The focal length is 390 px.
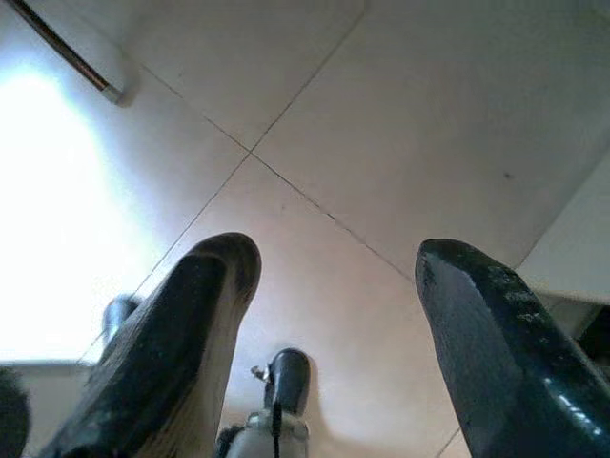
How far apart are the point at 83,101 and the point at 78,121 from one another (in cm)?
3.8

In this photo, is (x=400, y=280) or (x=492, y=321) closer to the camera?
(x=492, y=321)

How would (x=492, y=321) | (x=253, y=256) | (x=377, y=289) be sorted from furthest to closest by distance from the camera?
(x=377, y=289)
(x=253, y=256)
(x=492, y=321)

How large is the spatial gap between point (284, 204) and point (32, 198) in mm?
462

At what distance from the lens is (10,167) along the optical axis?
2.310 feet

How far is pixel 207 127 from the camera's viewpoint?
69.6 cm

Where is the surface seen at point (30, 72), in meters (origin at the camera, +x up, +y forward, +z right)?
(0.286, 0.712, -0.517)

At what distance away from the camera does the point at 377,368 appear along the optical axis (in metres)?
0.659

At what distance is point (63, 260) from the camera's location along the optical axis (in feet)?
2.247

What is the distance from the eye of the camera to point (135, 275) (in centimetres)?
67.8

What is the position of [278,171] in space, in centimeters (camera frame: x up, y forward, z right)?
(9.7, 68.8, -5.1)

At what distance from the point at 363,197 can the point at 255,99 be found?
263 mm

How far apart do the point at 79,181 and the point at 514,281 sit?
0.777 m

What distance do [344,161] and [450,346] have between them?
0.622 meters

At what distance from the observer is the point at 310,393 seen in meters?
0.657

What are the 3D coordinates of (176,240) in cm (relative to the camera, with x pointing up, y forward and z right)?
(-2.7, 68.1, -23.2)

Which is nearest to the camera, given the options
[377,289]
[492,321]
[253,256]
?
[492,321]

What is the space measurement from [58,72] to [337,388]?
2.506 feet

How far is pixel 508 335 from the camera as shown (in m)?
0.060

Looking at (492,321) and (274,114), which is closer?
(492,321)

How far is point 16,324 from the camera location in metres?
0.678

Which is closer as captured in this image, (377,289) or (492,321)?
(492,321)

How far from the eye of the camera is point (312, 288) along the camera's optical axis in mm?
670
